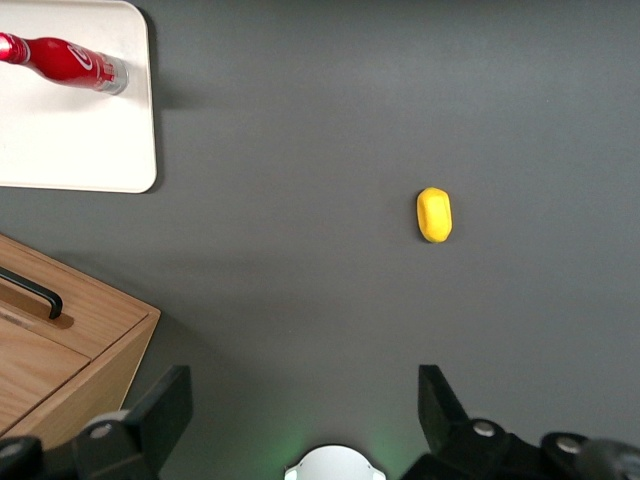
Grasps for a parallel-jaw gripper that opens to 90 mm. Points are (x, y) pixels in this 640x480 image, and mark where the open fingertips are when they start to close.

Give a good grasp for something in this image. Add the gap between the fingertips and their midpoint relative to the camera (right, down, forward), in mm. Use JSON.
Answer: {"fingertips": [[411, 217], [454, 211]], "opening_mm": 64, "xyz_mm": [161, -39, 573]}

